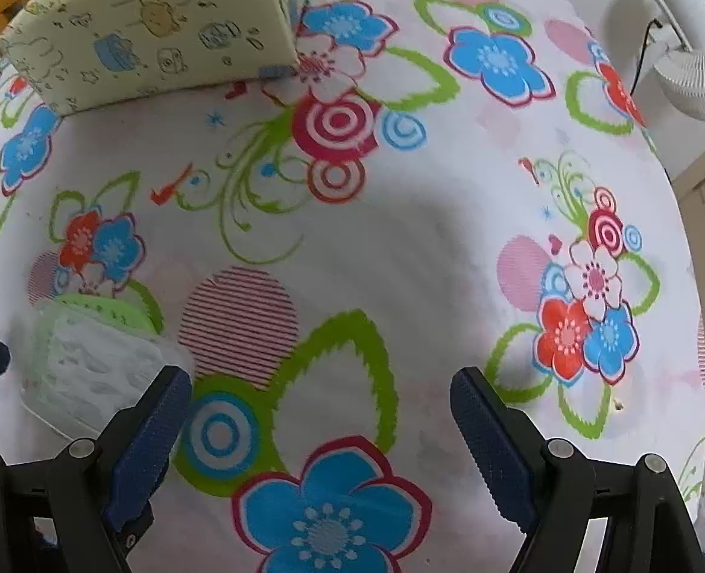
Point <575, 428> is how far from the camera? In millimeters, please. 148
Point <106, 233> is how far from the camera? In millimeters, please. 178
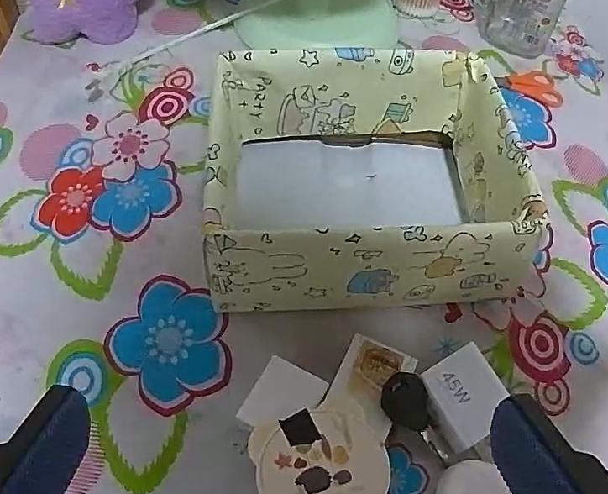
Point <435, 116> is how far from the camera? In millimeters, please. 392
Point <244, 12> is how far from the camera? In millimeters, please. 491
